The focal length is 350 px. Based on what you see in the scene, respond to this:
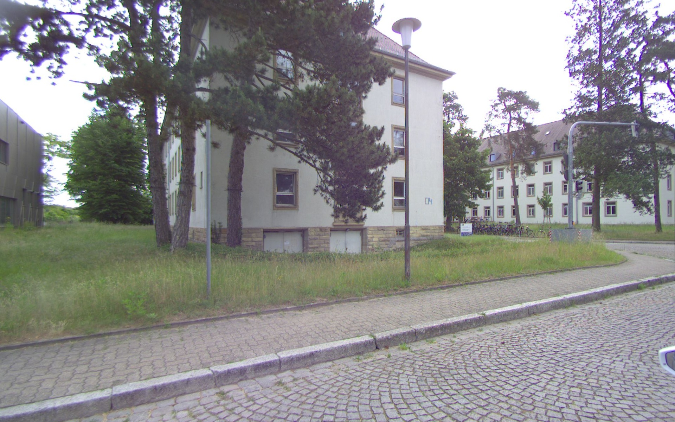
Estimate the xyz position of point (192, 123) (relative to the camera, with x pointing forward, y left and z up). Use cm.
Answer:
(874, 372, 218)

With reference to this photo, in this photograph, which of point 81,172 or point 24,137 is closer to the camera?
point 24,137

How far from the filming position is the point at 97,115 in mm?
9283

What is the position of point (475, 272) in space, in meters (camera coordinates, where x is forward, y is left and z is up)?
(8.34, -3.26, -1.37)

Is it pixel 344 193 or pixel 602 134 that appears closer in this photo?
pixel 344 193

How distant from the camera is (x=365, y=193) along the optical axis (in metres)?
13.3

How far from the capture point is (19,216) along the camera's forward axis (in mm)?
29995

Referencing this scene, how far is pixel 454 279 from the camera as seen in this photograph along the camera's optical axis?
7688 millimetres

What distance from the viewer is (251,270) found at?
7069 millimetres

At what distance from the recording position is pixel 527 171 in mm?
53231

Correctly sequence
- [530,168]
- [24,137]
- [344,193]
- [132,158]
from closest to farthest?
[344,193] → [24,137] → [132,158] → [530,168]

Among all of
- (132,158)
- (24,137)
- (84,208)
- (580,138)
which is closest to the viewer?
(580,138)

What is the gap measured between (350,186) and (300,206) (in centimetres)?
717

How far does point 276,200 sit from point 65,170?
38.6m

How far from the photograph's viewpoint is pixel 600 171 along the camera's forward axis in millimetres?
29058

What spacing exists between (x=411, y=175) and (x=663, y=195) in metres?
46.9

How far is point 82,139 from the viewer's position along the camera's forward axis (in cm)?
4198

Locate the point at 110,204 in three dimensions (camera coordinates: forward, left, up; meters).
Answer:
(41.38, 27.48, 0.99)

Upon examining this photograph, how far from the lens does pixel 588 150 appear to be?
29.1 metres

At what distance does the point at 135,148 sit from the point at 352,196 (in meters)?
42.4

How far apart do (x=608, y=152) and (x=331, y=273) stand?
102ft

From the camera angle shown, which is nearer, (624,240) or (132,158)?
(624,240)

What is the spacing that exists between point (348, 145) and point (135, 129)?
4528cm
